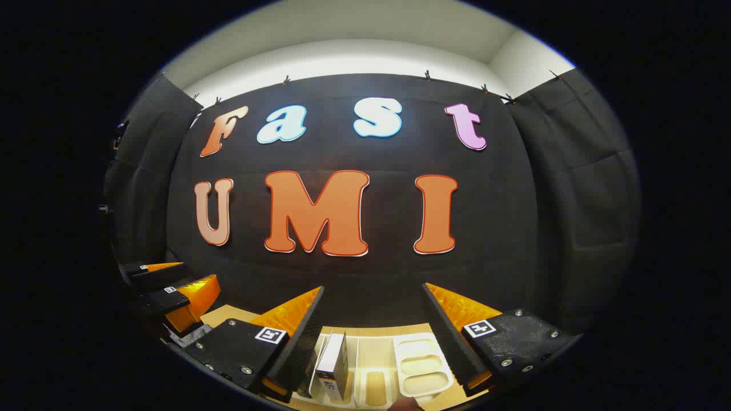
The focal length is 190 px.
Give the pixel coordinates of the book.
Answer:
[334, 366]

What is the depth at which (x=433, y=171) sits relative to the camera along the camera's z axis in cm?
57.0

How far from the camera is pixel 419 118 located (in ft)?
1.93

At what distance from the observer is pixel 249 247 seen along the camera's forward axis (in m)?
0.57

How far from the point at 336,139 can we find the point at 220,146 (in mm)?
554

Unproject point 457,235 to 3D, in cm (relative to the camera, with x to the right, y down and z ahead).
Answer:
(30.6, 9.7, 56.3)

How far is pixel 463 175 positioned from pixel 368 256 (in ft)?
1.49

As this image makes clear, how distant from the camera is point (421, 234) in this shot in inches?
22.05

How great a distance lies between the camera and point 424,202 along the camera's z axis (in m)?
0.56

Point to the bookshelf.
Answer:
(423,359)

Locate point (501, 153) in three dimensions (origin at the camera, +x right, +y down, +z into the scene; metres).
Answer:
(0.570, -0.274, 0.581)

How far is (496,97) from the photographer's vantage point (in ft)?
1.99

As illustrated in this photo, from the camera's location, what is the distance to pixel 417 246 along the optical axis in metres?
0.56

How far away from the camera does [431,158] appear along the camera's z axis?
57.4cm

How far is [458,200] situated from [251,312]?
996 millimetres

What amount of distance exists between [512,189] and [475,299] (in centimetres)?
53.4
